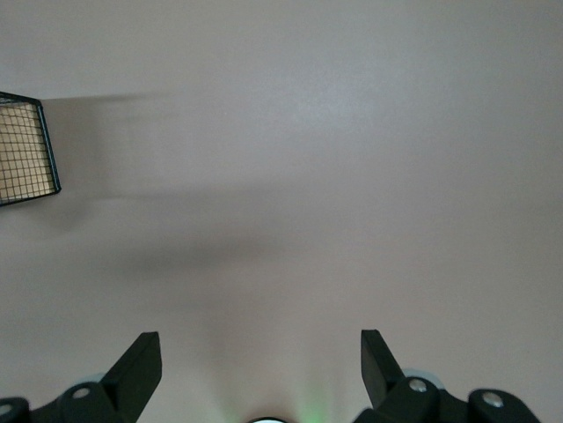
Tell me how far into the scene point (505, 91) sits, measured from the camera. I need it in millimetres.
roughly 581 millimetres
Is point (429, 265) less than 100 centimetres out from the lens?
yep
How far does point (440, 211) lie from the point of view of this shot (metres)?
roughly 0.625 metres
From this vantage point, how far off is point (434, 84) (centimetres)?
roughly 57.6 centimetres
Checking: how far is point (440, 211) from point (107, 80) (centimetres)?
roughly 62.4 centimetres
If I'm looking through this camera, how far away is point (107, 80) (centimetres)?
roughly 56.2 centimetres
